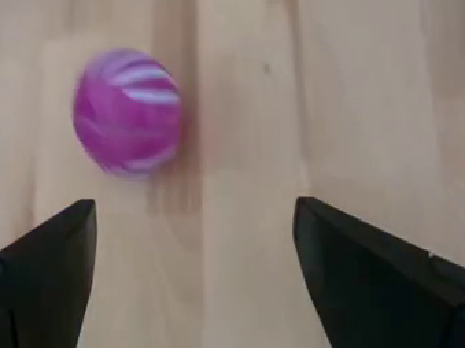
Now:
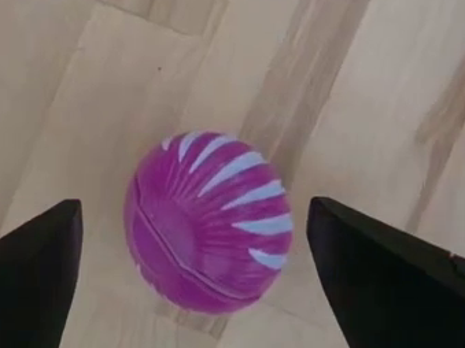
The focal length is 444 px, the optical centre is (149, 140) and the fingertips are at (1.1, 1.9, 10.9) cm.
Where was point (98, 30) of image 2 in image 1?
[50, 56]
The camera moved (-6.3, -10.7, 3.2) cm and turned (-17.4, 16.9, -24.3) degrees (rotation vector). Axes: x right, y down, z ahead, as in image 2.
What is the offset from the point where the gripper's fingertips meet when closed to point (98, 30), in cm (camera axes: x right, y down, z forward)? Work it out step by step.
Same point in image 1: (50, 56)
Lens distortion: small
Corrected for the turn = (50, 56) rotated by (17.4, -16.9, 24.3) degrees = (-33, -190)
Shift in y = -190 - 30 = -220 px
Pixels from centre = -190 - 140 = -330 px
Depth = (focal length * move down - pixels from centre * move ahead) / shift = (444 * (-10.7) - (-330) * 3.2) / (-220) = (-4750.8 - (-1056)) / (-220) = -3694.8 / (-220) = 16.8 cm
Right of the camera = (x - centre x) * depth / focal length = (98 - 149) * 16.8 / 444 = -1.9 cm
Down from the camera = (y - centre y) * depth / focal length = (30 - 140) * 16.8 / 444 = -4.2 cm
Offset = (right, down, depth) - fingertips = (-1.9, -4.2, 16.8) - (1.1, 1.9, 10.9) = (-3.0, -6.1, 5.9) cm
Between the fingers? no
